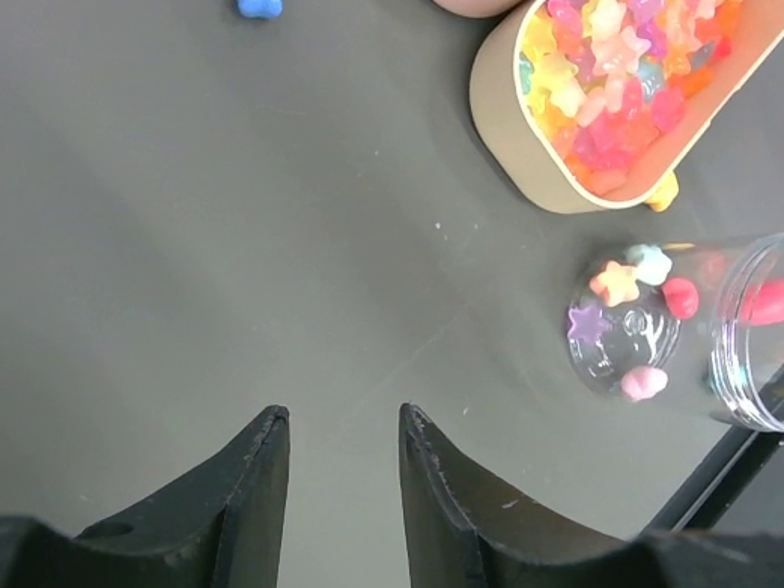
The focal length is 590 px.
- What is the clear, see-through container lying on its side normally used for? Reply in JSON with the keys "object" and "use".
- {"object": "clear jar", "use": "storing small items"}
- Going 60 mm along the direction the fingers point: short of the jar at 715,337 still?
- yes
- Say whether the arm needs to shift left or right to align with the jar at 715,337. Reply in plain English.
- The jar at 715,337 is positioned to the gripper's right.
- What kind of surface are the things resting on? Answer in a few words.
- A smooth, dark gray surface
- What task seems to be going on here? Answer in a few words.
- Sorting or moving small colorful pieces between containers
